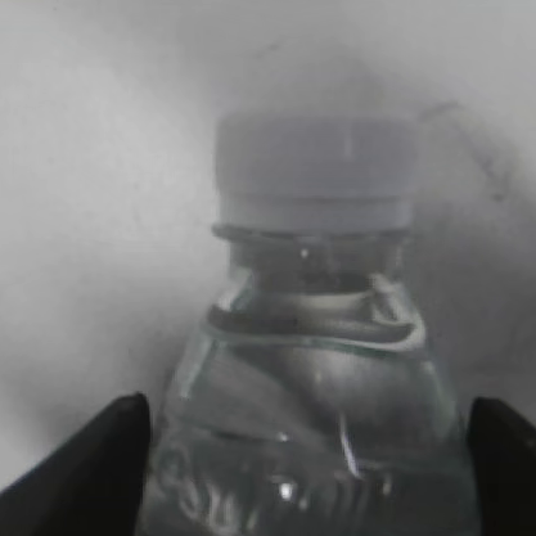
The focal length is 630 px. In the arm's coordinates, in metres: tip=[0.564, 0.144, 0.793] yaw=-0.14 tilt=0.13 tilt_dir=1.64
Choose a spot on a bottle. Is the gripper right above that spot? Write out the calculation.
Bottle: pixel (309, 455)
Where the gripper would land: (307, 460)
Error right in the picture ≈ 0.000 m
Error up in the picture ≈ 0.011 m
Picture right, in the arm's axes = (cos(yaw), sin(yaw)) = (cos(-0.14), sin(-0.14)) = (0.990, -0.140)
Picture up, in the arm's axes = (-sin(yaw), cos(yaw)) = (0.140, 0.990)
Move = error right · picture right + error up · picture up = 0.000 · (0.990, -0.140) + 0.011 · (0.140, 0.990) = (0.002, 0.011) m
Goal = tip + move = (0.564, 0.144) + (0.002, 0.011) = (0.566, 0.155) m
Length of the move = √(0.002² + 0.011²) = 0.011 m
Lined up (within 0.02 m)? 0.011 < 0.02, so yes
